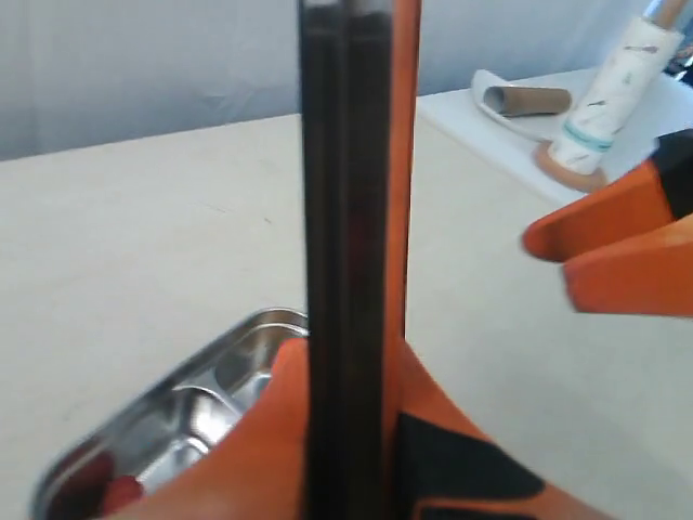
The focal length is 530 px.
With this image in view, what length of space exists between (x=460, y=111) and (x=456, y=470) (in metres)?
1.007

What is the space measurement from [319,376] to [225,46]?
2.313 feet

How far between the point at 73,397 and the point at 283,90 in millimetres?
591

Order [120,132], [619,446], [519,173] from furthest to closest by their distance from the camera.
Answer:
[519,173], [120,132], [619,446]

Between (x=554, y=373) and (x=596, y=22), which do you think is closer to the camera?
(x=554, y=373)

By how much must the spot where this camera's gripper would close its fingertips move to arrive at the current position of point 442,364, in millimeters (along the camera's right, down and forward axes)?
(88, 88, 375)

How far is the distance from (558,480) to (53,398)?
1.265ft

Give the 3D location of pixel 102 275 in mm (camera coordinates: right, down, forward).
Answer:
(-204, 34, 452)

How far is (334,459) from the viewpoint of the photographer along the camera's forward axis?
0.073m

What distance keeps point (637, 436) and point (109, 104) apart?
66.5cm

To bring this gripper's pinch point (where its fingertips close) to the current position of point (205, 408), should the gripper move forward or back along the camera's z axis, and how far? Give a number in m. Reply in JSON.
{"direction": "forward", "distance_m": 0.232}

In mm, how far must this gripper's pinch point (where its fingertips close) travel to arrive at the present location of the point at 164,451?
279

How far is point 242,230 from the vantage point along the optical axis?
1.826 feet

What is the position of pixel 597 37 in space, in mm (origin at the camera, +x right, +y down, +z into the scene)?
(788, -620, 1683)

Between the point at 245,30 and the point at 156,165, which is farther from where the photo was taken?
the point at 245,30

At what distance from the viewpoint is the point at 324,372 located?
70 millimetres

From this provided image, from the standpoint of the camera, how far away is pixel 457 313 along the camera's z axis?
55.8cm

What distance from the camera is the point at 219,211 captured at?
568mm

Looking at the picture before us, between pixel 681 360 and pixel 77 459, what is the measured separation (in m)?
0.631

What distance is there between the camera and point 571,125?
92.5cm

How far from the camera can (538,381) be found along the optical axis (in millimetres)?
517

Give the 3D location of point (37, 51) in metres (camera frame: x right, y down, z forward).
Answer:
(-0.310, -0.185, 0.542)

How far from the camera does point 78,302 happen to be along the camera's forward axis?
0.423 metres

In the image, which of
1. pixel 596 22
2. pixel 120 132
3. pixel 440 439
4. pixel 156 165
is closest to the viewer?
pixel 440 439

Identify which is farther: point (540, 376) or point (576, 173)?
point (576, 173)

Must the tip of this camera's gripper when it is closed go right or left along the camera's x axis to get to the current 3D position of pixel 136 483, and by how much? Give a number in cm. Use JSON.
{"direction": "left", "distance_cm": 12.7}

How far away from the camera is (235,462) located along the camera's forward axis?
0.071 metres
